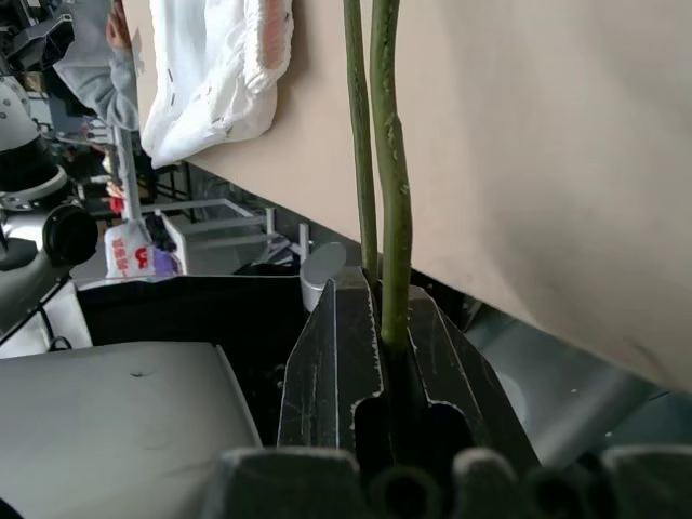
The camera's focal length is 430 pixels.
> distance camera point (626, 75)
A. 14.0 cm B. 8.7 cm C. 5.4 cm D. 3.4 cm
B. 8.7 cm
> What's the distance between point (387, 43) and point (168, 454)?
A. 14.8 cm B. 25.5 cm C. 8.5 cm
B. 25.5 cm
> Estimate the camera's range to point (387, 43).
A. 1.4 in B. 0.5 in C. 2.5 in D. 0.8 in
C. 2.5 in
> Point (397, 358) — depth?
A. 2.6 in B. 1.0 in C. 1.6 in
A. 2.6 in
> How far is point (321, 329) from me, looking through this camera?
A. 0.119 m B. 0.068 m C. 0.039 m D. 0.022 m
B. 0.068 m
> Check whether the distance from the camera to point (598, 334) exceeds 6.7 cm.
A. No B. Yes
B. Yes
